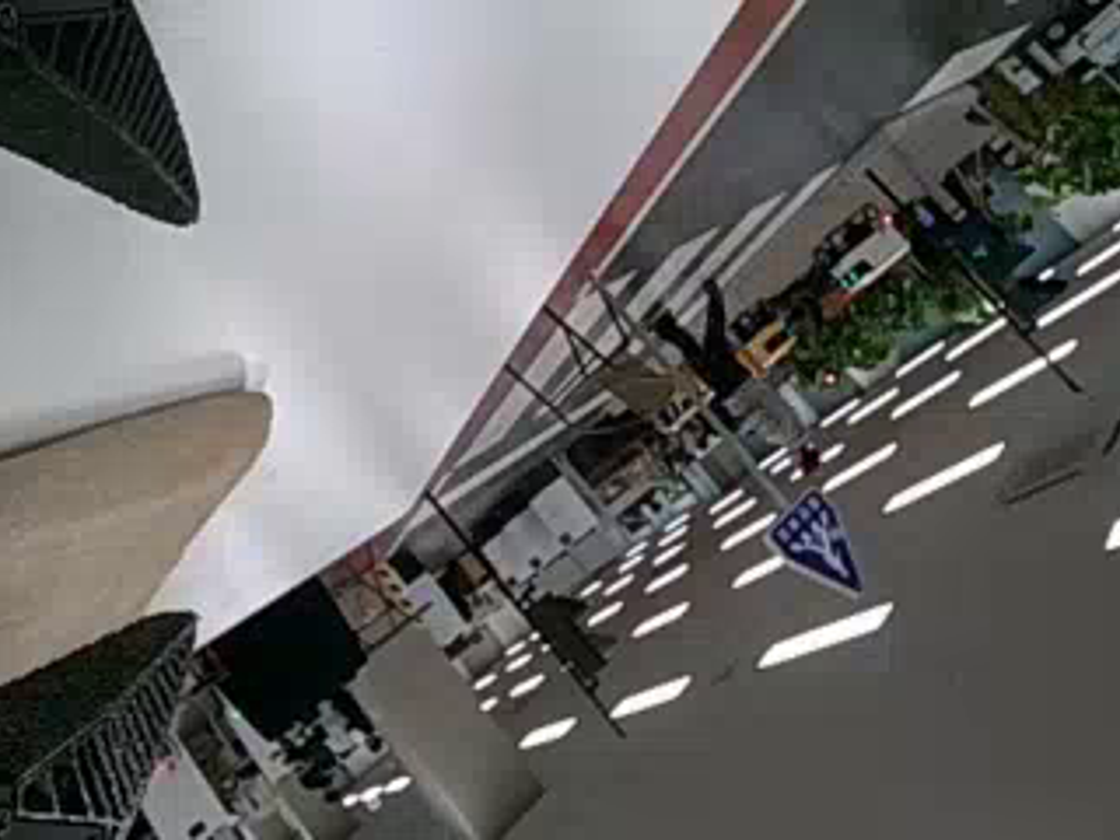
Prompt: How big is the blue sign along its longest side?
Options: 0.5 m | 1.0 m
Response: 0.5 m

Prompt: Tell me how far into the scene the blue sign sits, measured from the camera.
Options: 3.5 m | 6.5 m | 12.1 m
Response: 3.5 m

